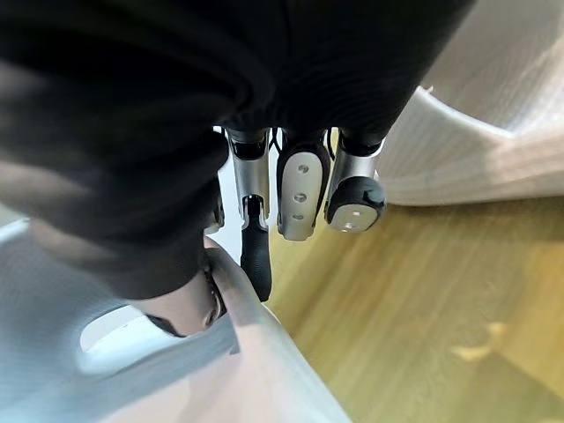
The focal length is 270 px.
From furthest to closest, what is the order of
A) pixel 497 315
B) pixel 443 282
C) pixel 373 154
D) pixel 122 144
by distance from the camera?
pixel 443 282, pixel 497 315, pixel 373 154, pixel 122 144

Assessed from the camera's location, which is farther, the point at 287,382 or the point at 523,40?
the point at 523,40

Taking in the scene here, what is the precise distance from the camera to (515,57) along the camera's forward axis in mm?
163

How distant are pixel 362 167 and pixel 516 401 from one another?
4.17 inches

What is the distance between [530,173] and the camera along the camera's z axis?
0.399 feet

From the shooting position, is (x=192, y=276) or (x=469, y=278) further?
(x=469, y=278)

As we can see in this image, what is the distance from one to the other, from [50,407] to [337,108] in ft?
0.530

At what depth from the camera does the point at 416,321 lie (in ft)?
0.472

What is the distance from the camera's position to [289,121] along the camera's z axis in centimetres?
7.4

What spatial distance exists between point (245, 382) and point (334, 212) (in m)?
0.070

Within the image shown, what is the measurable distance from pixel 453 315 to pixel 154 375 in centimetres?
13.9

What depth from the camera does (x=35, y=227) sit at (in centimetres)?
5.0

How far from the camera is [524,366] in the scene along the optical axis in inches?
3.98

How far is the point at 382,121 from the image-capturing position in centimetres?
7.5

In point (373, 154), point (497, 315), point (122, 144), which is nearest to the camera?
point (122, 144)

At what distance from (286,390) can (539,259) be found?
0.403ft

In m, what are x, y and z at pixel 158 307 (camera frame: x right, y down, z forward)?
(-0.034, 0.025, 0.077)

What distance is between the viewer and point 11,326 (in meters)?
0.099

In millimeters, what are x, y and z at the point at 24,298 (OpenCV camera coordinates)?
(-94, 28, 97)

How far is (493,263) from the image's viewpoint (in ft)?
0.422

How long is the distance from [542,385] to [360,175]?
10.2 centimetres

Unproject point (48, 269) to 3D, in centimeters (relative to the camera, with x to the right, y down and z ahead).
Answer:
(-8.2, 1.7, 9.5)

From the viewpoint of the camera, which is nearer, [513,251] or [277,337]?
[277,337]
